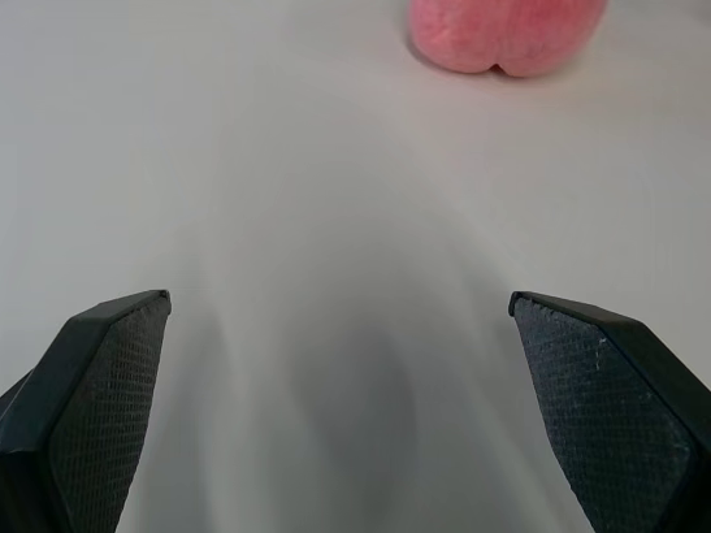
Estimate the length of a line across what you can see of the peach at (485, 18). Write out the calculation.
True span ≈ 6.6 cm
Endpoints: (407, 18), (599, 18)
Apparent span = 599 − 407 = 192 px
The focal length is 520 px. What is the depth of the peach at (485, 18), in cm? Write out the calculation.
Depth = focal length × true span / apparent span = 520 × 6.6 / 192 = 17.9 cm
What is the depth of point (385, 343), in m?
0.123
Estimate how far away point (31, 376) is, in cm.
6.7
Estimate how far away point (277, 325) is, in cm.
12.9
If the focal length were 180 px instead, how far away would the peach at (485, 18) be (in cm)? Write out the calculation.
Depth = focal length × true span / apparent span = 180 × 6.6 / 192 = 6.2 cm
